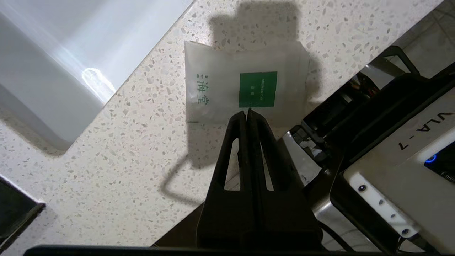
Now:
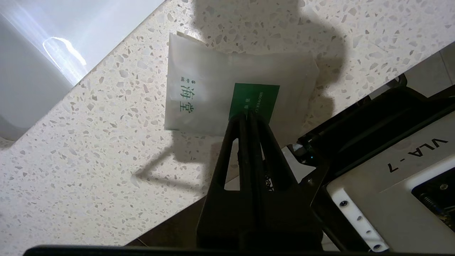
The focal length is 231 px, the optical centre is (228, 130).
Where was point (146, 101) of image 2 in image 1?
[169, 101]
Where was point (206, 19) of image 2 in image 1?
[212, 27]
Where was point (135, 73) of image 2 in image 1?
[159, 78]
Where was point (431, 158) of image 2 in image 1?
[439, 130]
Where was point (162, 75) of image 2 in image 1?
[181, 78]
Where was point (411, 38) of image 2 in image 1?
[385, 19]
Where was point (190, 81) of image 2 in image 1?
[204, 76]
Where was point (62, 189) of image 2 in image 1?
[104, 188]
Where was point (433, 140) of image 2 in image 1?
[438, 114]
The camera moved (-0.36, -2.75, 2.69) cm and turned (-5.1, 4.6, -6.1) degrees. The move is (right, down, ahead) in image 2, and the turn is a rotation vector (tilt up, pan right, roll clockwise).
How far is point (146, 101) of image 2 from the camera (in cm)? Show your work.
Match in image 1: (169, 101)
Lens distortion: small
Corrected for the turn = (169, 101) rotated by (5.1, -4.6, 6.1) degrees = (152, 71)
Shift in y = 71 − 101 = -30 px
Pixels from centre = 71 − 130 = -59 px
Depth = (focal length × move down − pixels from centre × move ahead) / shift = (231 × (-2.75) − (-59) × 2.69) / (-30) = (-635.25 − (-158.71)) / (-30) = -476.54 / (-30) = 15.9 cm
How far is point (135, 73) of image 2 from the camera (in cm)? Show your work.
Match in image 1: (159, 78)
Lens distortion: small
Corrected for the turn = (159, 78) rotated by (5.1, -4.6, 6.1) degrees = (144, 46)
Shift in y = 46 − 73 = -27 px
Pixels from centre = 46 − 130 = -84 px
Depth = (focal length × move down − pixels from centre × move ahead) / shift = (231 × (-2.75) − (-84) × 2.69) / (-27) = (-635.25 − (-225.96)) / (-27) = -409.29 / (-27) = 15.2 cm
